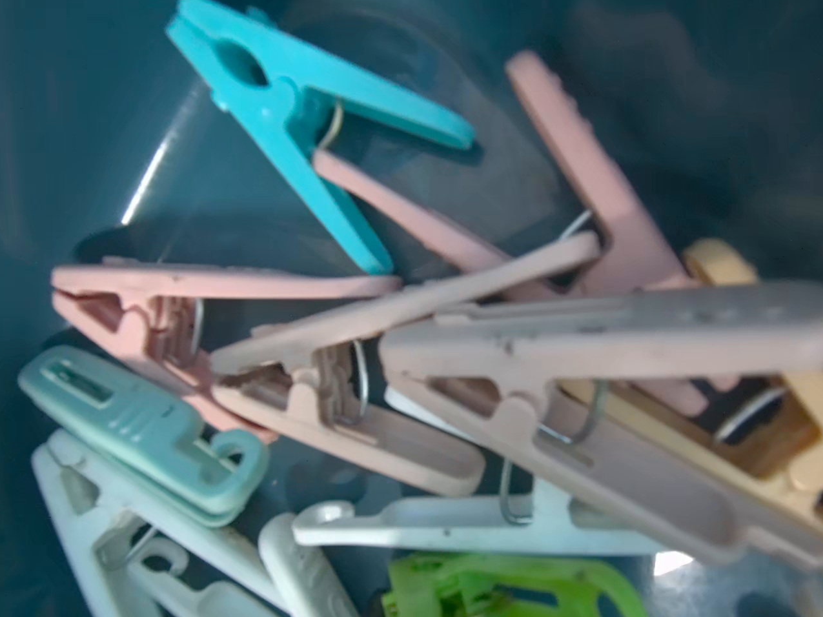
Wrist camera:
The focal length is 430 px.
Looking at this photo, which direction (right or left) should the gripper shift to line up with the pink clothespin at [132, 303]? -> Left.
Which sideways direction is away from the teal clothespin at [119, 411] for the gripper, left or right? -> Right.
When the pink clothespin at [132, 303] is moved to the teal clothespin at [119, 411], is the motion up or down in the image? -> Down.
